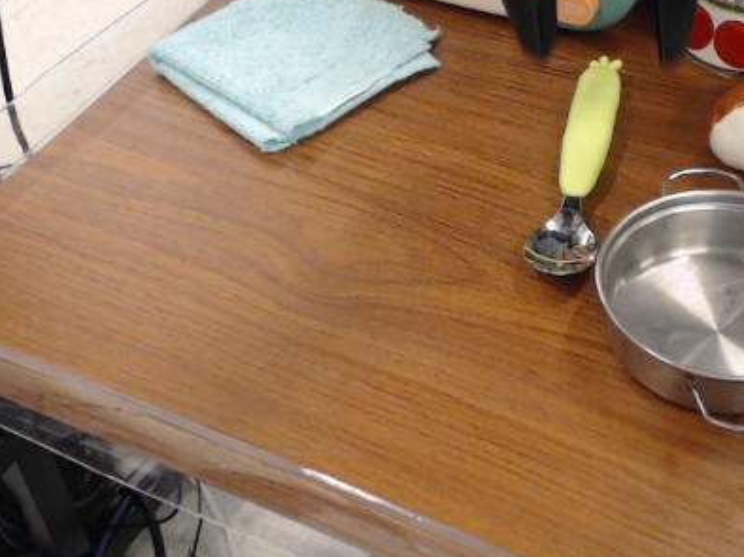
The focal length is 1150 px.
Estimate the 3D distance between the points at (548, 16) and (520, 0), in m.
0.026
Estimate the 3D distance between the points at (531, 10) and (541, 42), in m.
0.018
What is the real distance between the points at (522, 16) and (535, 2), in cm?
1.0
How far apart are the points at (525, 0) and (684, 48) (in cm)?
6.9
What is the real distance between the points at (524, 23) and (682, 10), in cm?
6.7
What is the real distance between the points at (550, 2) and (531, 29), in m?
0.021
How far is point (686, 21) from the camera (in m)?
0.464
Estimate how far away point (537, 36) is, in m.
0.488
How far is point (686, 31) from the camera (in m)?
0.468
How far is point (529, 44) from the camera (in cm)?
49.3
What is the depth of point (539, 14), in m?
0.479
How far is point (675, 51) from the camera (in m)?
0.479
